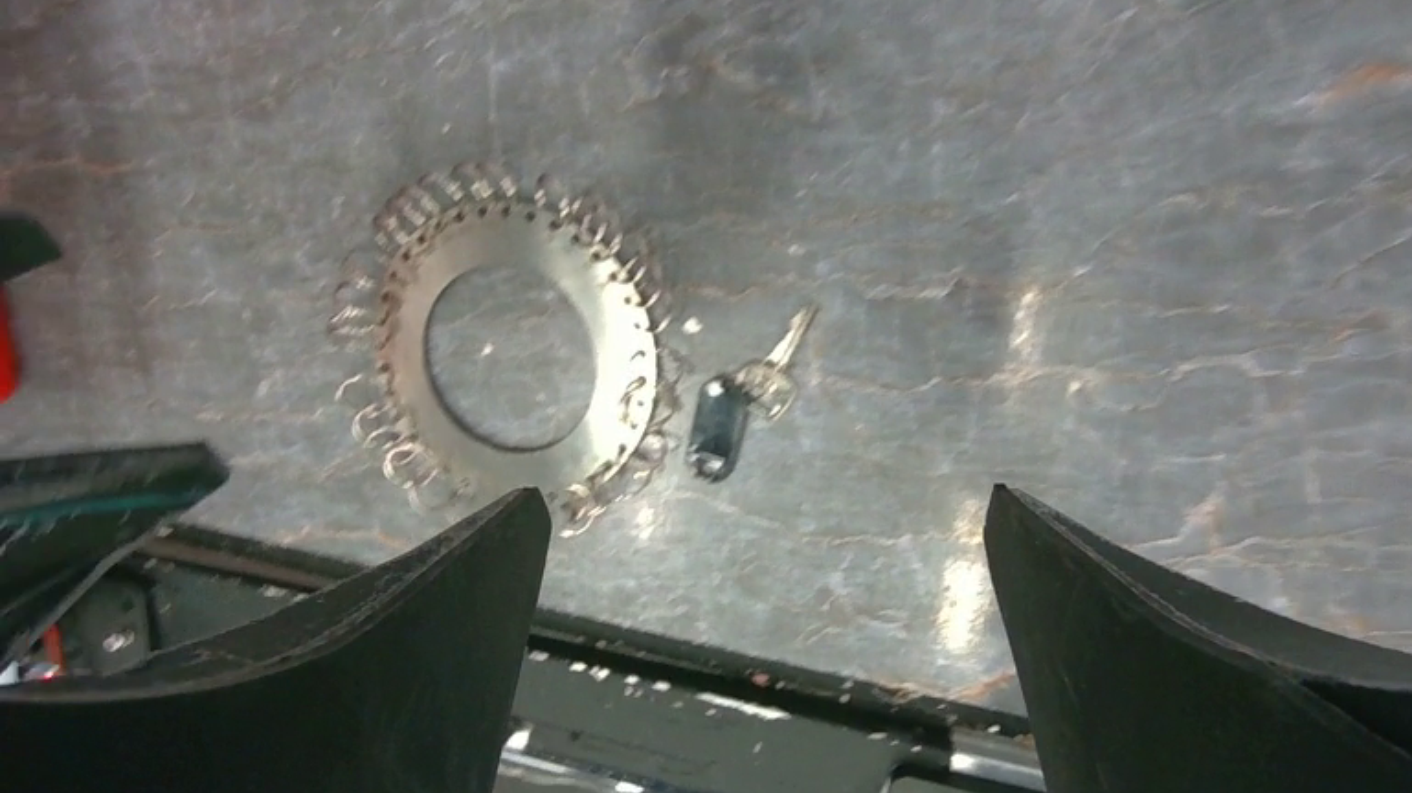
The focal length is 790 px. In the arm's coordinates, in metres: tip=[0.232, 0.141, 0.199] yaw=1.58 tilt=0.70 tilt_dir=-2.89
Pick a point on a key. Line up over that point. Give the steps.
Key: at (764, 382)
Where the gripper would land: (859, 361)
Offset right in the picture: about -0.040 m
Offset up in the picture: about -0.011 m
Picture right, in the arm's axes = (cos(yaw), sin(yaw)) = (cos(1.58), sin(1.58)) = (-0.009, 1.000)
Picture up, in the arm's axes = (-sin(yaw), cos(yaw)) = (-1.000, -0.009)
Move = offset right * picture right + offset up * picture up = -0.040 * (-0.009, 1.000) + (-0.011) * (-1.000, -0.009) = (0.011, -0.040) m
New position = tip + move = (0.232, 0.141) + (0.011, -0.040) = (0.243, 0.101) m
Distance to move = sqrt(0.011^2 + (-0.040)^2) = 0.041 m
Lined up already (within 0.02 m)? 0.041 >= 0.02, so no
